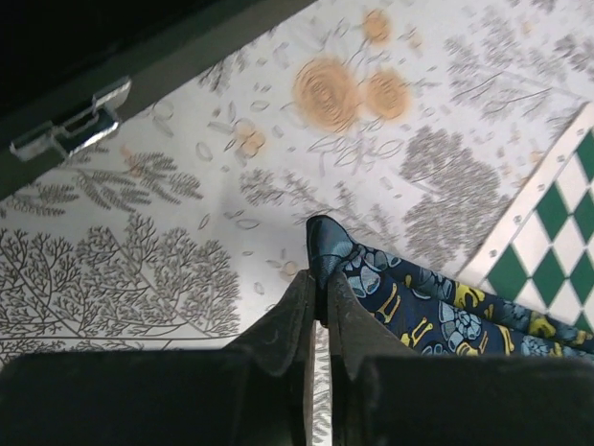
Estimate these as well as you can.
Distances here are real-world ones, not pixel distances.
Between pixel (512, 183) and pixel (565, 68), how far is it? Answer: 0.121 m
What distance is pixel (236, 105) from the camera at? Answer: 0.198 m
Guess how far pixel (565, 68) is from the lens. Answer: 0.321 m
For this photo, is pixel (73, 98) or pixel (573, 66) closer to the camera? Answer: Pixel (73, 98)
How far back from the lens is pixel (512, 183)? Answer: 0.290 m
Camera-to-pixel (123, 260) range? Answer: 0.176 m
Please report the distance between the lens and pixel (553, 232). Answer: 0.313 m
